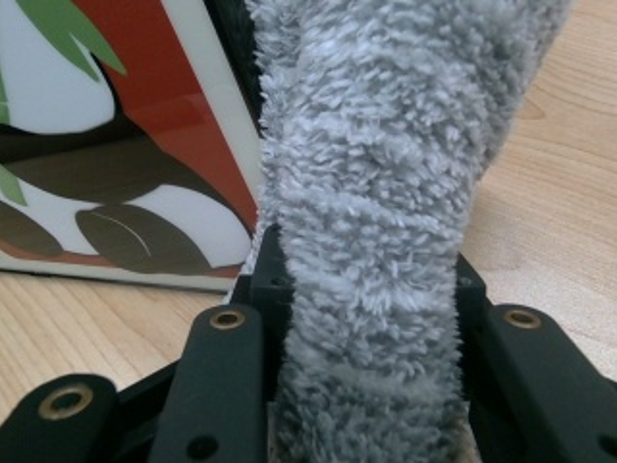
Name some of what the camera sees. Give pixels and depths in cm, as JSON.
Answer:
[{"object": "cloth", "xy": [371, 232], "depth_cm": 7.0}]

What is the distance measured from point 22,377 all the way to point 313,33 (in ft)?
0.699

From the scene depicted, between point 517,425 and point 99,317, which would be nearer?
point 517,425

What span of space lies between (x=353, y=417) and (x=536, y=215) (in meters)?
0.117

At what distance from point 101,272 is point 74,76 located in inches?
4.26

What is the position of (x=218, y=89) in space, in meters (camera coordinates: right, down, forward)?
(-0.017, -0.026, 0.078)

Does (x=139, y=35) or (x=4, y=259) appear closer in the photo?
(x=139, y=35)

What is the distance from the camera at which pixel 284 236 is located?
7.8cm

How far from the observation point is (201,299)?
0.183 metres

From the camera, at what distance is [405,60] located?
65 millimetres

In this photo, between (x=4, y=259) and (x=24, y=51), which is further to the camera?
(x=4, y=259)

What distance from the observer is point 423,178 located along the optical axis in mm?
68

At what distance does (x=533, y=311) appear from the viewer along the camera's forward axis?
74mm

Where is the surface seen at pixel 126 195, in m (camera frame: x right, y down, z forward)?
(-0.058, -0.011, 0.135)

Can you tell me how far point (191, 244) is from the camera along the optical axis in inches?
5.90

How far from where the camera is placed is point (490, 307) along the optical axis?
7.5 cm

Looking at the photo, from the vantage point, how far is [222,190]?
119 mm
